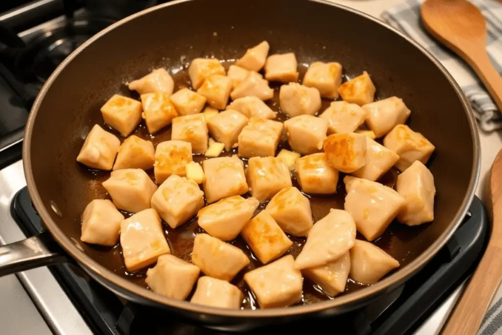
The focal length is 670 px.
Depth-wise, which is further back, the spot at (41, 32) or the spot at (299, 132)? Answer: the spot at (41, 32)
How far is the seared chicken cube @ (371, 205) from the spot at (224, 167)? Answer: 9.6 cm
The spot at (41, 32) and the spot at (299, 132): distance? Answer: 22.8 cm
the depth at the seared chicken cube @ (371, 205)? Answer: 40.4 cm
Does the spot at (422, 67) fall at a range of less than 69 cm from the camera? (Y/N) Answer: Y
Please report the distance between the lens and the spot at (224, 167). Answer: 42.7 cm
